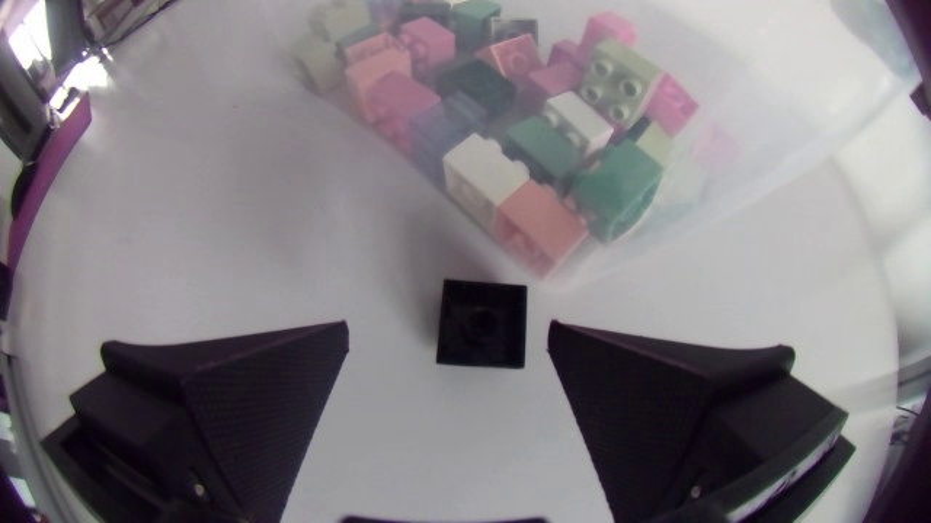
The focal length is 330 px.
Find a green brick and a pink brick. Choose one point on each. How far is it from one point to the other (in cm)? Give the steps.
Green brick: pixel (538, 146), depth: about 13.8 cm
Pink brick: pixel (541, 231), depth: about 12.2 cm
Difference across the image: about 3.9 cm
Depth difference = 13.8 - 12.2 = 1.6 cm
Total distance = sqrt(difference across the image^2 + depth difference^2) = sqrt(3.9^2 + 1.6^2) = 4.2 cm
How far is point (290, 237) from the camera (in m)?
0.154
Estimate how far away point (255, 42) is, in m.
0.233
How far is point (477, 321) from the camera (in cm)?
11.6
